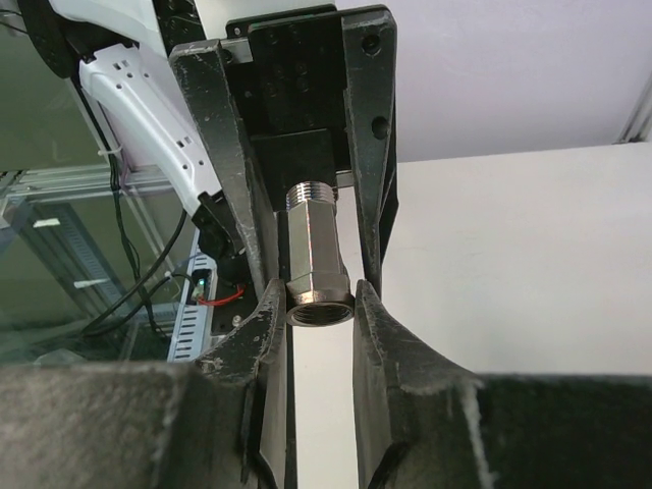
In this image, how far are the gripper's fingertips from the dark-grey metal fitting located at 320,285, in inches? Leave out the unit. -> 0.5
